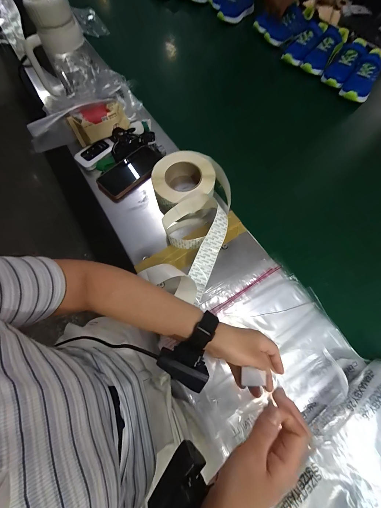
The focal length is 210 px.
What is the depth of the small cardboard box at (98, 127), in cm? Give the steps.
Edges: (73, 131), (123, 109)
Real span ≈ 13.5 cm
Apparent span = √((123 - 73)² + (131 - 109)²) = 55 px
Depth = focal length × real span / apparent span = 210 × 13.5 / 55 = 51.5 cm
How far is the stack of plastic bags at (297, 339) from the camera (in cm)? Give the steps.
Edges: (221, 285), (316, 432)
Real span ≈ 29.0 cm
Apparent span = √((316 - 221)² + (432 - 285)²) = 175 px
Depth = focal length × real span / apparent span = 210 × 29.0 / 175 = 34.8 cm
